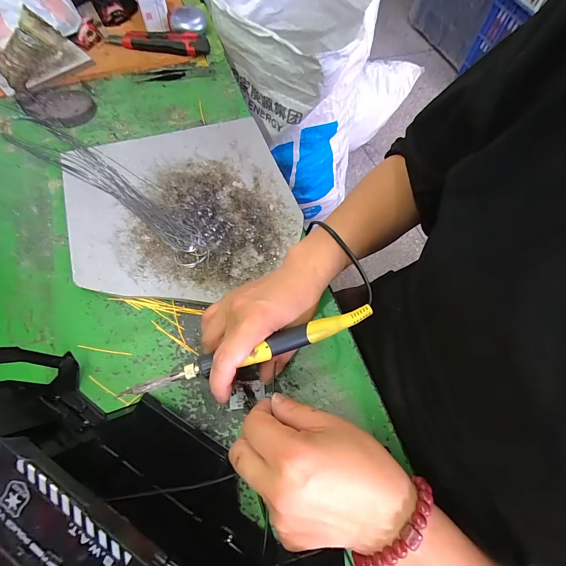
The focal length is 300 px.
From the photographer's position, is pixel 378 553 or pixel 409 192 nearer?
pixel 378 553

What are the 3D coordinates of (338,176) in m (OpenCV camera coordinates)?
(0.162, -0.311, 0.882)

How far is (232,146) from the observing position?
1.327 ft

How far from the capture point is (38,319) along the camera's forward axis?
0.991 feet

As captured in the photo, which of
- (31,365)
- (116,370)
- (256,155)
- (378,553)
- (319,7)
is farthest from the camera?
(319,7)

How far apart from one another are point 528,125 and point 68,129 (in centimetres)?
51.6

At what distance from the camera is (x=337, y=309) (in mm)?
323

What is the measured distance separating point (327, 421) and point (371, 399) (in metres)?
0.094

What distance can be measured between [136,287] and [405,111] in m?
1.686

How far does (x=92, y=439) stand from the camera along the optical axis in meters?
0.246

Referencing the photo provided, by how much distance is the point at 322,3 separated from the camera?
689mm

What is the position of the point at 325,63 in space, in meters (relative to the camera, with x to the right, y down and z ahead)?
(0.064, -0.331, 0.458)

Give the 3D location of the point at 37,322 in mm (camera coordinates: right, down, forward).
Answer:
(-244, 39, 301)

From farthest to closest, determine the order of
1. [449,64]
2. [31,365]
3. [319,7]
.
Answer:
1. [449,64]
2. [319,7]
3. [31,365]

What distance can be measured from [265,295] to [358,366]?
0.411 ft

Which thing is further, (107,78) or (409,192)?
(107,78)

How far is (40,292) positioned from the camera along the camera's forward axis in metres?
0.315

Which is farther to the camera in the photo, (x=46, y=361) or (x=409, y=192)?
(x=409, y=192)

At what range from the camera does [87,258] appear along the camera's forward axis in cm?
32.2

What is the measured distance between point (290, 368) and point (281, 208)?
187 millimetres

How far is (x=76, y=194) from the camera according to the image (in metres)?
0.359

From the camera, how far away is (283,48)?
46.8cm

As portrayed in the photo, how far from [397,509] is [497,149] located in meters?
0.227
